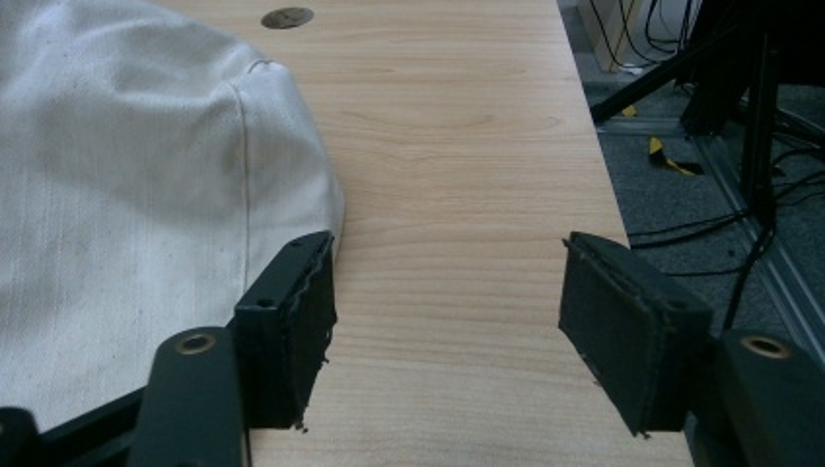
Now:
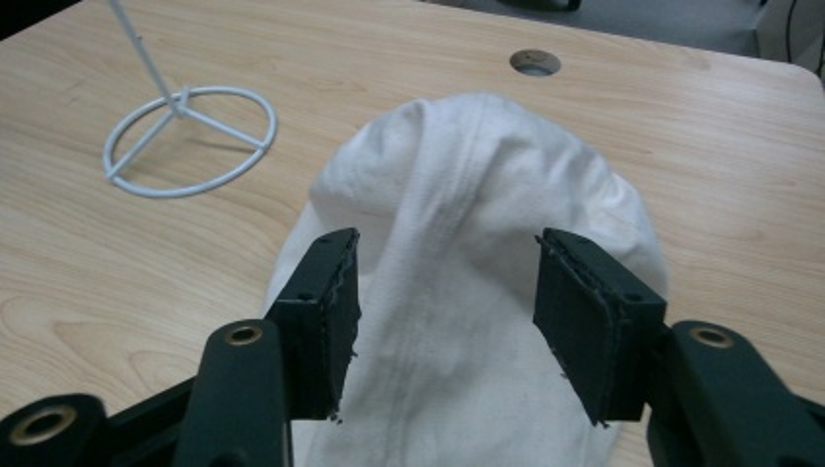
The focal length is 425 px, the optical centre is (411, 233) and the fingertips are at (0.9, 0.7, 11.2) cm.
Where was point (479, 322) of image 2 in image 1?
[64, 237]
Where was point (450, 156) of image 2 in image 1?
out of view
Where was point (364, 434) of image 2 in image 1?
out of view
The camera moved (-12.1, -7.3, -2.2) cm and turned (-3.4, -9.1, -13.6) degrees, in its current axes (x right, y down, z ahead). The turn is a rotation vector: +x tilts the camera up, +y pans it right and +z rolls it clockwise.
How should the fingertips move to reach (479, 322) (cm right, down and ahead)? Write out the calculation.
Same point in image 1: (64, 237)
Lens distortion: small
Corrected for the turn = (64, 237) rotated by (3.4, 9.1, 13.6) degrees = (173, 147)
Disparity in x = 173 - 479 = -306 px
Pixels from centre = 173 - 411 = -238 px
Depth = (focal length * move right - pixels from centre * move ahead) / disparity = (425 * (-12.1) - (-238) * (-2.2)) / (-306) = (-5142.5 - 523.6) / (-306) = -5666.1 / (-306) = 18.5 cm
Right of the camera = (x - centre x) * depth / focal length = (479 - 411) * 18.5 / 425 = 3.0 cm
Down from the camera = (y - centre y) * depth / focal length = (322 - 233) * 18.5 / 425 = 3.9 cm
From the fingertips = (right, down, depth) - fingertips = (3.0, 3.9, 18.5) - (0.9, 0.7, 11.2) = (2.1, 3.2, 7.3) cm
Is that point where the fingertips would close? no
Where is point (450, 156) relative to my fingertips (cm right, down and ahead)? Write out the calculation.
Same point in image 1: out of view, so can't triangulate
Depth: about 16.1 cm
Right of the camera = (x - centre x) * depth / focal length = (450 - 411) * 16.1 / 425 = 1.5 cm
Down from the camera = (y - centre y) * depth / focal length = (156 - 233) * 16.1 / 425 = -2.9 cm
From the fingertips = (right, down, depth) - fingertips = (1.5, -2.9, 16.1) - (0.9, 0.7, 11.2) = (0.6, -3.6, 4.9) cm
Is that point where the fingertips would close? no
